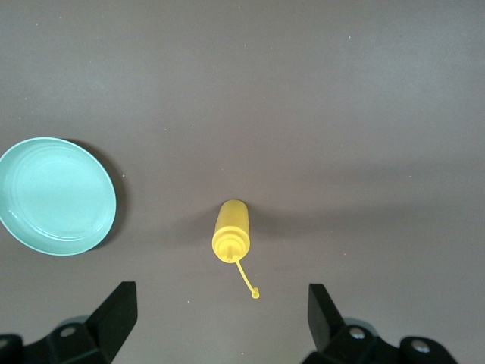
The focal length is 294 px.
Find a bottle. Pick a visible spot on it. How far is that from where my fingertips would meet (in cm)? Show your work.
Where the fingertips would meet: pixel (225, 290), depth: about 16.4 cm
Bottle: pixel (231, 239), depth: about 35.2 cm
Ahead = object depth - fingertip depth = 35.2 - 16.4 = 18.8 cm
Right of the fingertips: about -0.5 cm
Down from the fingertips: about 0.7 cm
Straight-line distance = sqrt(ahead^2 + right^2 + down^2) = sqrt(18.8^2 + (-0.5)^2 + 0.7^2) = 18.8 cm
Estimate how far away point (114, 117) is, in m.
0.47
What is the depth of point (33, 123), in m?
0.47
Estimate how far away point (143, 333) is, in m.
0.56
